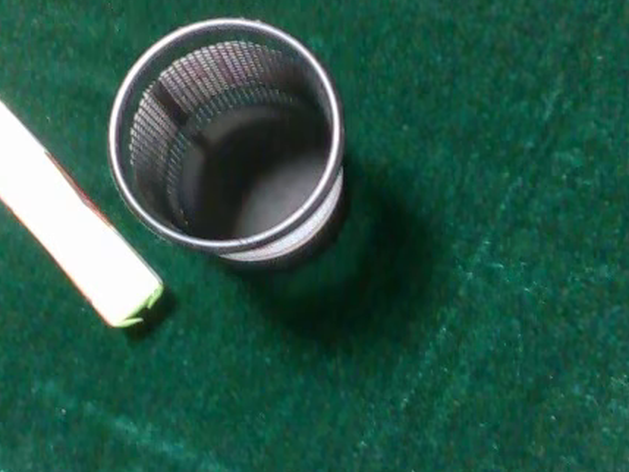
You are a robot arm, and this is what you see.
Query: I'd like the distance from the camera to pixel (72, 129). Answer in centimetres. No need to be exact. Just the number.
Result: 44
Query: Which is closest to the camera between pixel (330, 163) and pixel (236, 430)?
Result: pixel (330, 163)
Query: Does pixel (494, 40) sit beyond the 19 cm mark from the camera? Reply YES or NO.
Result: YES.
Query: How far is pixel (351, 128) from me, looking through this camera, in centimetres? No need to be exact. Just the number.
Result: 43
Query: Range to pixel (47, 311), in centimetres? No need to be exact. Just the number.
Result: 42
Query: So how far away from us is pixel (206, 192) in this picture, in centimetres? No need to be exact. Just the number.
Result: 42
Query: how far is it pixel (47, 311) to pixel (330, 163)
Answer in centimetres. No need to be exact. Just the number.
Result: 18
